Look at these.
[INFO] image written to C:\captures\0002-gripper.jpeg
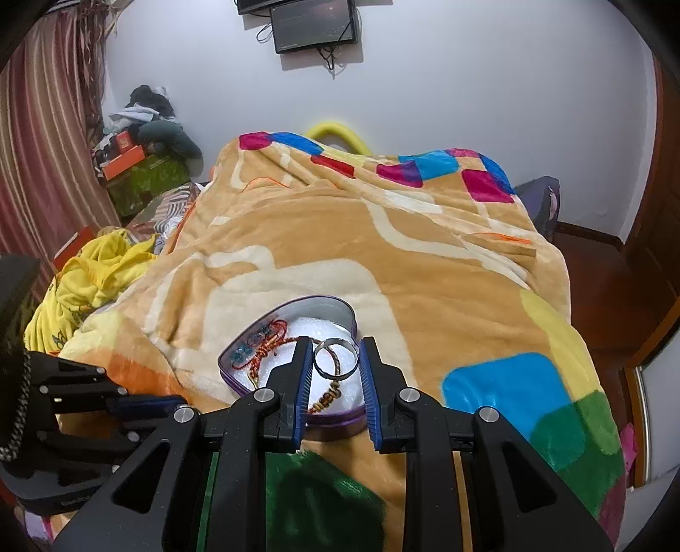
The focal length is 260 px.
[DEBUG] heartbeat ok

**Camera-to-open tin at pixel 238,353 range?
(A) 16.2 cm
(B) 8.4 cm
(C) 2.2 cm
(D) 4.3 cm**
(A)

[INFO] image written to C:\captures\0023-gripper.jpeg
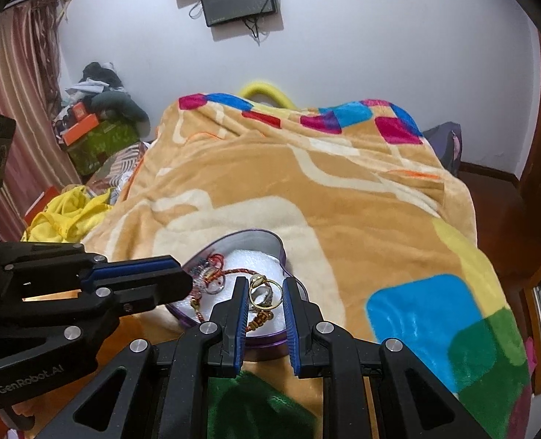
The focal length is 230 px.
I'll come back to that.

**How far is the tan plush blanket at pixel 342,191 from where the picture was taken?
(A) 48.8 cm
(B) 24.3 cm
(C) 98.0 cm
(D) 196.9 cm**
(B)

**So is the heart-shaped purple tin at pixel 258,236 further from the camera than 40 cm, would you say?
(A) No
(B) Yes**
(A)

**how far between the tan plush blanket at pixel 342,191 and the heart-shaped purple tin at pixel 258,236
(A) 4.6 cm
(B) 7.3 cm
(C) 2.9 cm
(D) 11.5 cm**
(D)

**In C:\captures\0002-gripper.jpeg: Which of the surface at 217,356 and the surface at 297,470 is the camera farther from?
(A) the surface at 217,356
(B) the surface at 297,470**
(A)

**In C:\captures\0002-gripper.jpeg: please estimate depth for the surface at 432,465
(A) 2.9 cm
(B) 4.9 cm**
(B)

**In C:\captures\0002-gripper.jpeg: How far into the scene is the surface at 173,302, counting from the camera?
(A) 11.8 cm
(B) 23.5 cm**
(B)

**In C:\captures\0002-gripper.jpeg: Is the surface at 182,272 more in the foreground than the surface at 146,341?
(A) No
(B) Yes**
(A)

